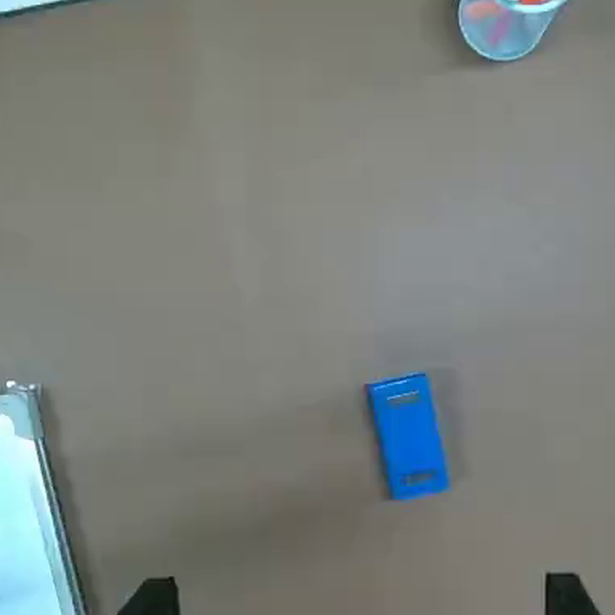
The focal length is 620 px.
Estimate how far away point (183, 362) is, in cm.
57.4
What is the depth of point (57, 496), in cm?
57.6
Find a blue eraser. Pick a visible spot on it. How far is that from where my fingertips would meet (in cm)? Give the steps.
Where the fingertips would meet: at (367, 578), depth ~ 15.6 cm
Blue eraser: at (402, 399), depth ~ 55.1 cm
Forward = object depth - fingertip depth = 55.1 - 15.6 = 39.5 cm
Right of the fingertips ~ 0.9 cm
Down from the fingertips ~ -2.1 cm
Distance = sqrt(forward**2 + right**2 + down**2) = sqrt(39.5**2 + 0.9**2 + (-2.1)**2) = 39.6 cm
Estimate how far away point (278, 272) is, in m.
0.572
